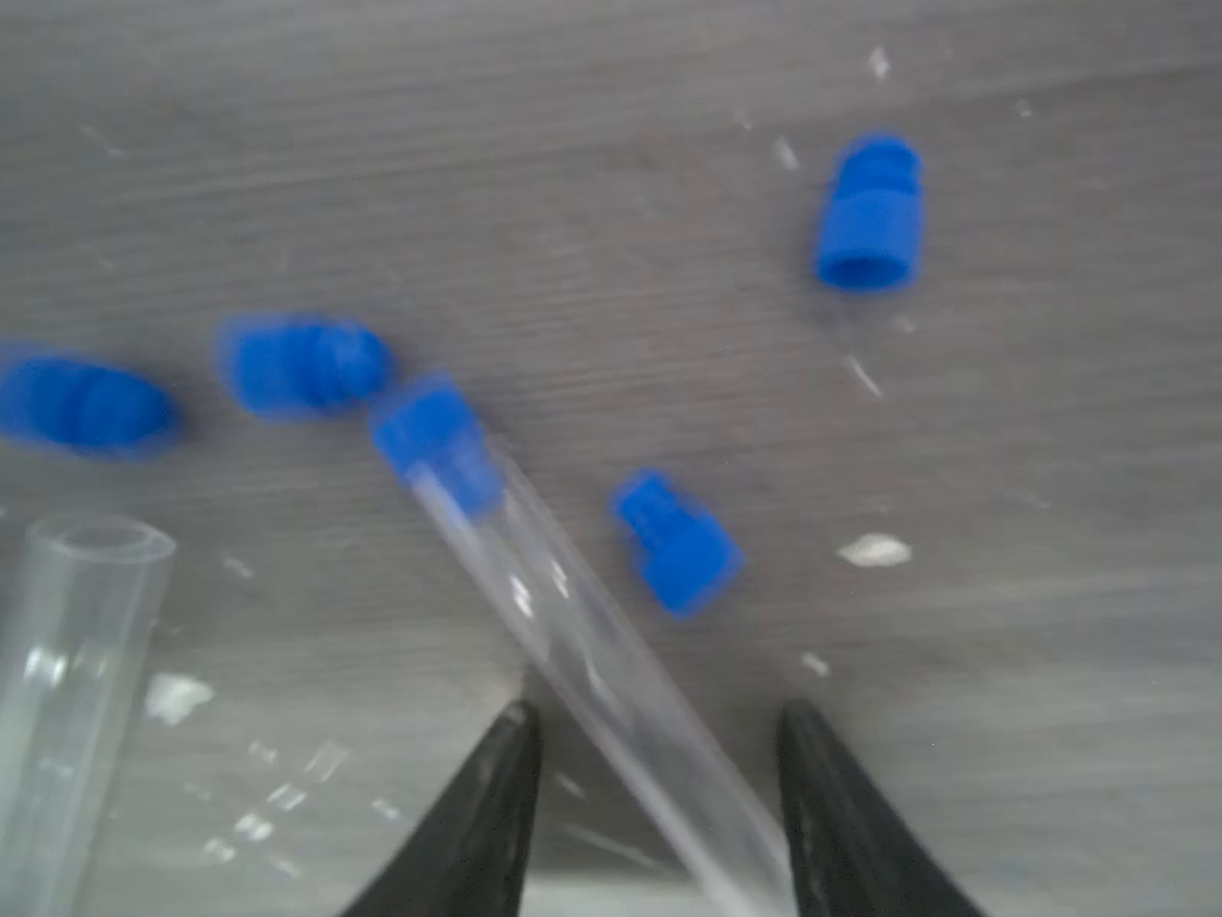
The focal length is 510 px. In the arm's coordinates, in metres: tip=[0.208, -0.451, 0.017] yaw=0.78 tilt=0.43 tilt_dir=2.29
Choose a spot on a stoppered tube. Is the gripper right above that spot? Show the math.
Stoppered tube: pixel (577, 659)
Where the gripper would land: (644, 731)
Offset right in the picture ~ -0.013 m
Offset up in the picture ~ 0.013 m
Picture right, in the arm's axes = (cos(yaw), sin(yaw)) = (cos(0.78), sin(0.78)) = (0.711, 0.703)
Picture up, in the arm's axes = (-sin(yaw), cos(yaw)) = (-0.703, 0.711)
Move = offset right * picture right + offset up * picture up = -0.013 * (0.711, 0.703) + 0.013 * (-0.703, 0.711) = (-0.018, 0.000) m
Goal = tip + move = (0.208, -0.451) + (-0.018, 0.000) = (0.190, -0.451) m
Distance to move = sqrt((-0.018)**2 + 0.000**2) = 0.018 m
Lined up (within 0.02 m)? 0.018 < 0.02, so yes
